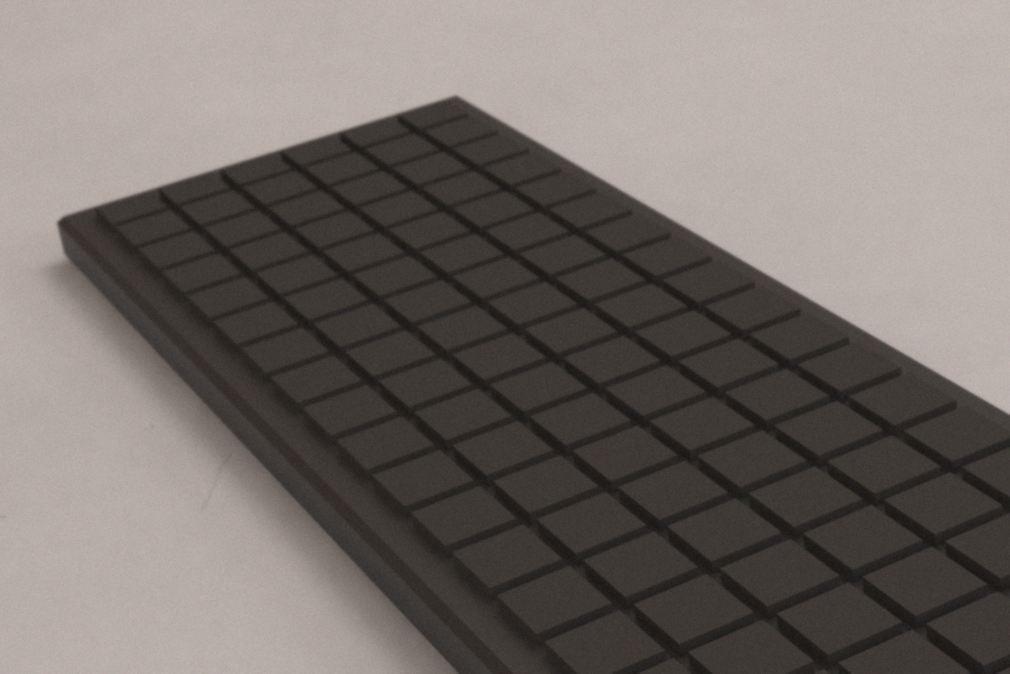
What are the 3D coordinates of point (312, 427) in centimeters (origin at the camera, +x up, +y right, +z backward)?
(-2.0, -4.3, -48.8)

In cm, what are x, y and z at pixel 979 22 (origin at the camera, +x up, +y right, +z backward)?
(10.1, 15.3, -70.2)

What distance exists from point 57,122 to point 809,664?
0.425 metres

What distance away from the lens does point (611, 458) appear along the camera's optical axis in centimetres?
45.3

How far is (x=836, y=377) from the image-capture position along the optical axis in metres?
0.471

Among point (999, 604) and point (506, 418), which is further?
point (506, 418)

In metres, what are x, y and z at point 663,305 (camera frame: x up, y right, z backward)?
(0.007, 0.037, -0.512)

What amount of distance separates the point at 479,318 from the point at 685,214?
0.101 m

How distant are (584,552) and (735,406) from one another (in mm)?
63

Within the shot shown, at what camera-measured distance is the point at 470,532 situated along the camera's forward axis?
1.423 feet

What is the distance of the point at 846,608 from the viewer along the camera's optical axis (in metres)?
0.394

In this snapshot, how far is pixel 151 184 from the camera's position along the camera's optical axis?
67.0 cm

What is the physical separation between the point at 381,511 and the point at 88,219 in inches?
7.85

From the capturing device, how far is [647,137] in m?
0.652

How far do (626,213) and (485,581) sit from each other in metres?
0.170

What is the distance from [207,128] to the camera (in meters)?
0.708

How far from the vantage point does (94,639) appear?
1.470 feet

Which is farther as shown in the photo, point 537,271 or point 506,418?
point 537,271

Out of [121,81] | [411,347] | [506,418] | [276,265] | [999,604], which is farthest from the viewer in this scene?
[121,81]

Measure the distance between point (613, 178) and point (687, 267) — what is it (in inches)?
3.99

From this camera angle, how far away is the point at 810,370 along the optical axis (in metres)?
0.475

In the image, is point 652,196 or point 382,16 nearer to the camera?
point 652,196

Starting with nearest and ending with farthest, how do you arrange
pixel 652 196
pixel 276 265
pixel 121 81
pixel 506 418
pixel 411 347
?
pixel 506 418 → pixel 411 347 → pixel 276 265 → pixel 652 196 → pixel 121 81
